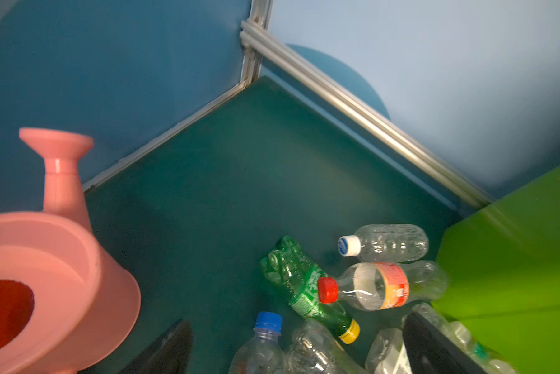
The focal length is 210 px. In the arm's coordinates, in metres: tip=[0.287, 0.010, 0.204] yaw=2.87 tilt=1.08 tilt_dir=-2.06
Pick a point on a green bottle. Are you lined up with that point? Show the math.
Green bottle: at (303, 288)
Spot straight below the gripper: (232, 337)
Error right in the picture ≈ 0.070 m
Error up in the picture ≈ 0.046 m
Picture right, in the arm's axes = (cos(yaw), sin(yaw)) = (cos(2.87), sin(2.87)) = (-0.963, 0.268)
Picture up, in the arm's axes = (-sin(yaw), cos(yaw)) = (-0.268, -0.963)
Move = error right * picture right + error up * picture up = 0.070 * (-0.963, 0.268) + 0.046 * (-0.268, -0.963) = (-0.080, -0.026) m
New position = tip + move = (0.287, 0.010) + (-0.080, -0.026) = (0.207, -0.016) m
Distance to move = sqrt((-0.080)^2 + (-0.026)^2) = 0.084 m
Lined up (within 0.02 m)? 0.084 >= 0.02, so no
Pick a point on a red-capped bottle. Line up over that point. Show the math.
Red-capped bottle: at (371, 286)
Spot straight below the gripper: (232, 337)
Error right in the picture ≈ 0.157 m
Error up in the picture ≈ 0.049 m
Picture right, in the arm's axes = (cos(yaw), sin(yaw)) = (cos(2.87), sin(2.87)) = (-0.963, 0.268)
Picture up, in the arm's axes = (-sin(yaw), cos(yaw)) = (-0.268, -0.963)
Move = error right * picture right + error up * picture up = 0.157 * (-0.963, 0.268) + 0.049 * (-0.268, -0.963) = (-0.164, -0.005) m
New position = tip + move = (0.287, 0.010) + (-0.164, -0.005) = (0.123, 0.005) m
Distance to move = sqrt((-0.164)^2 + (-0.005)^2) = 0.164 m
Lined up before moving (within 0.02 m)? 0.164 >= 0.02, so no
